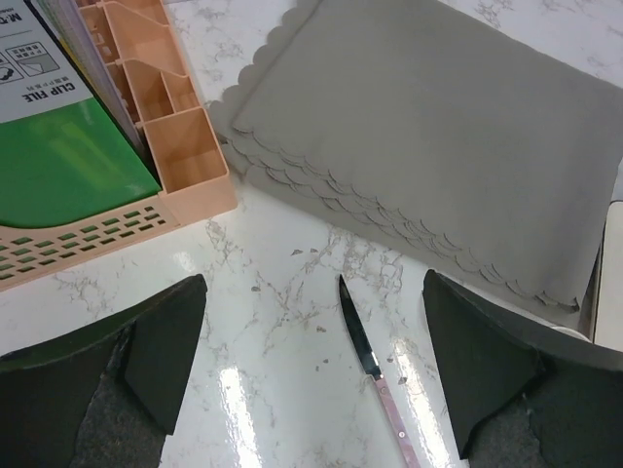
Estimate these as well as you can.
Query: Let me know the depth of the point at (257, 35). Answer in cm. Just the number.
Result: 52.8
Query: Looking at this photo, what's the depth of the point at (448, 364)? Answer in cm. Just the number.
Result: 12.1
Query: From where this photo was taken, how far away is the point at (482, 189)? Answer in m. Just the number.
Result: 0.479
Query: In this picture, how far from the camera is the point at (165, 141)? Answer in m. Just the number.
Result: 0.415
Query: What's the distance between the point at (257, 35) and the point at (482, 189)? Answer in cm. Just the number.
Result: 36.8
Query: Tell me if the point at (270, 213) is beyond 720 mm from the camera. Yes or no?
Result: No
